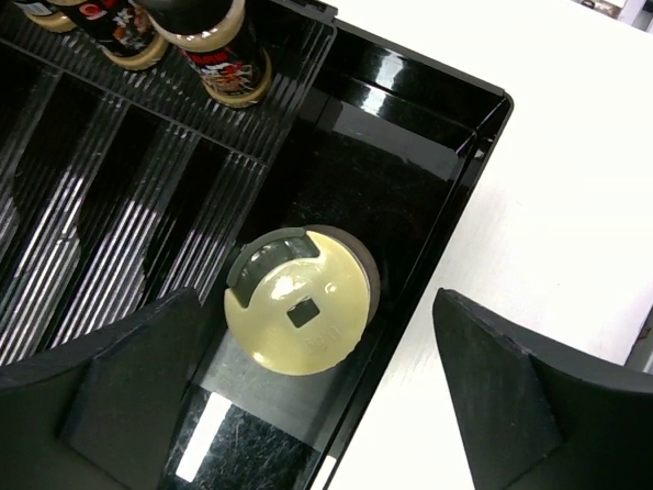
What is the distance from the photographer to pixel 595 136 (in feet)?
0.79

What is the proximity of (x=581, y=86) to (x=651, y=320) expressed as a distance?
0.13m

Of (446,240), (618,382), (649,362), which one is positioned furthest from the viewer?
(649,362)

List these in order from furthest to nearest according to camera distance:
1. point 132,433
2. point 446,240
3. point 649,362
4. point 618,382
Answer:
point 649,362 → point 446,240 → point 132,433 → point 618,382

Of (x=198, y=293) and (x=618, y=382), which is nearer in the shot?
(x=618, y=382)

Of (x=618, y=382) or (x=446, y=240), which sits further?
(x=446, y=240)

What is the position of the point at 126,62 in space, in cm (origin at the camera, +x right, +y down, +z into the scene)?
(-11.3, -10.4, 23.9)

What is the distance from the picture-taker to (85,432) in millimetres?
79

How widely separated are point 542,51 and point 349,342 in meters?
0.21

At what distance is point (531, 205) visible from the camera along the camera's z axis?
9.49 inches

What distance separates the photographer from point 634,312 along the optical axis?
9.29 inches

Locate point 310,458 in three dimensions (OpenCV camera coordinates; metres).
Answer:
(-0.009, 0.118, 0.239)

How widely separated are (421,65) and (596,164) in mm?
118

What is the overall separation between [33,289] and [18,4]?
6.25 inches

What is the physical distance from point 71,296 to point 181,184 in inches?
3.59

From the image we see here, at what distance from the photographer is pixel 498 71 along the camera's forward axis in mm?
245

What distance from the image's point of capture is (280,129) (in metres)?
0.24

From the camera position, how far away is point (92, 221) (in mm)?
243

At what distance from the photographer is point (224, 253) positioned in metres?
0.23

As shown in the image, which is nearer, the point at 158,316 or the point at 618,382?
the point at 618,382

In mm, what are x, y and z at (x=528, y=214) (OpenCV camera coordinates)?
(112, -17, 241)

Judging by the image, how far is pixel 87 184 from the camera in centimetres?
24.4
